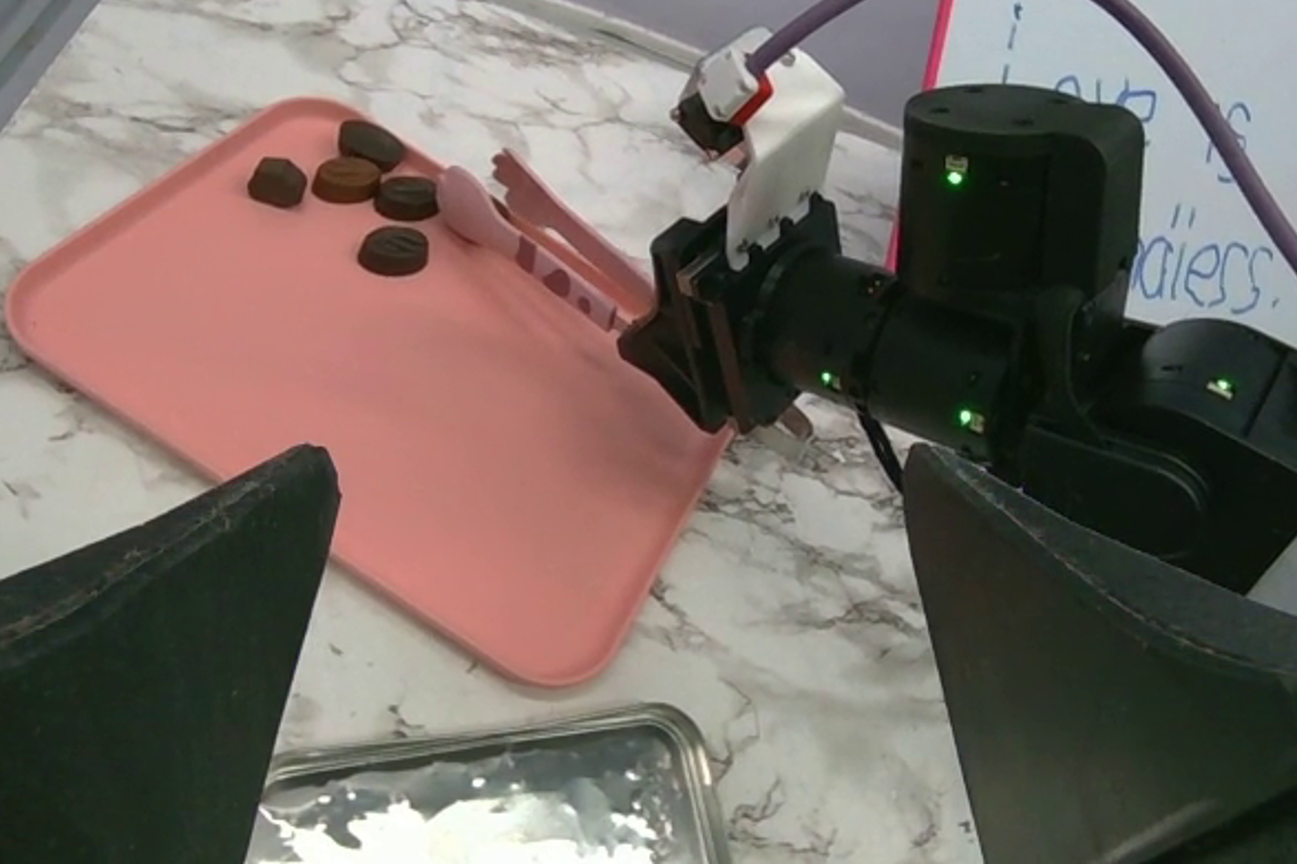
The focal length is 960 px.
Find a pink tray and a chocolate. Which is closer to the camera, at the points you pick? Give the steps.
Pink tray: at (208, 312), depth ~ 44.6 cm
Chocolate: at (396, 250), depth ~ 49.2 cm
Comparison: 44.6 < 49.2
Closer to the camera: pink tray
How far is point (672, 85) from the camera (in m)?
0.693
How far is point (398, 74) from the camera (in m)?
0.591
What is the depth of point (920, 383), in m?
0.332
